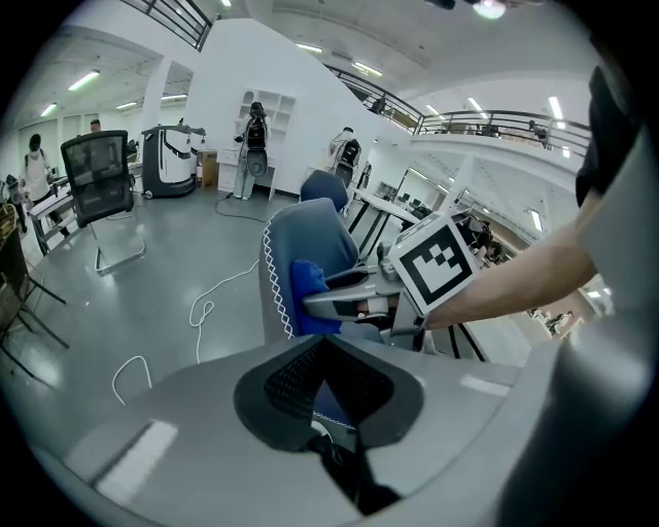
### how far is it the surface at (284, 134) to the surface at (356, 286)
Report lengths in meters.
3.26 metres

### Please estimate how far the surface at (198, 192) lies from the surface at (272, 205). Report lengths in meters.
1.29 metres

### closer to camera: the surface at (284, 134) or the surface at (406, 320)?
The surface at (406, 320)

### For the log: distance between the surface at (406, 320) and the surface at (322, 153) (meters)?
3.36 metres

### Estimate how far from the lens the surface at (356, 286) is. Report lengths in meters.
0.17 metres

